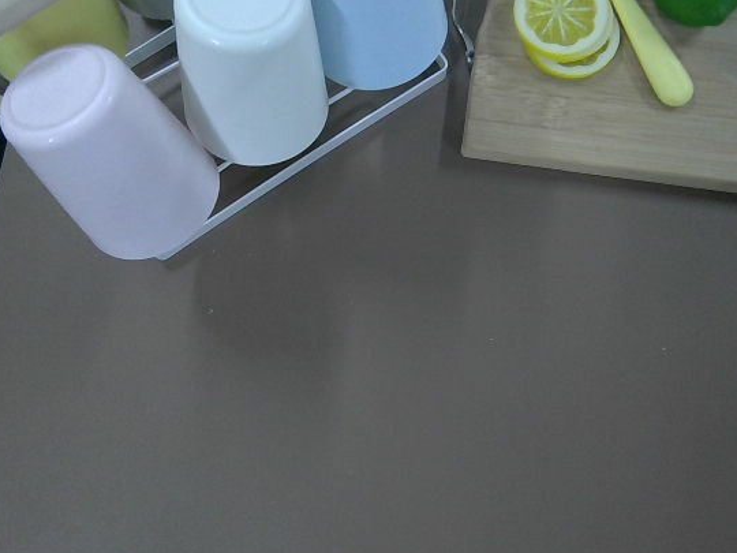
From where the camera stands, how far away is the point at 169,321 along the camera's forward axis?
1.326 feet

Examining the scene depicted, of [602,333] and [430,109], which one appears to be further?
[430,109]

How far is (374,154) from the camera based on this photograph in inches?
16.31

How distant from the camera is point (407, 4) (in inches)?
11.52

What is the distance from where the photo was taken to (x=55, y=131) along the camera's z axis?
0.833 feet

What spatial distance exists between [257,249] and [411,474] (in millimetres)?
170

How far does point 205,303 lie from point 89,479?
12.9 cm

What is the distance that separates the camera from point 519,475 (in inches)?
15.01

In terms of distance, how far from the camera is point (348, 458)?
0.387 meters

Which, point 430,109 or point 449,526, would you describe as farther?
point 430,109

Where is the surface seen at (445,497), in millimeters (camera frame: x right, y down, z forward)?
(46, 132, 381)

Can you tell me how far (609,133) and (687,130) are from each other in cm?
4.7

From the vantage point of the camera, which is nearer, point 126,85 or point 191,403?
point 126,85

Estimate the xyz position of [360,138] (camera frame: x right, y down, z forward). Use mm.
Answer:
(-5, -91, 416)

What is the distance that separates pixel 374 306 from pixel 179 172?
0.511 feet

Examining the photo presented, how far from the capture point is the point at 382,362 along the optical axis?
395 mm

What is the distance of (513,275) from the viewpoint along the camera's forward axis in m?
0.399
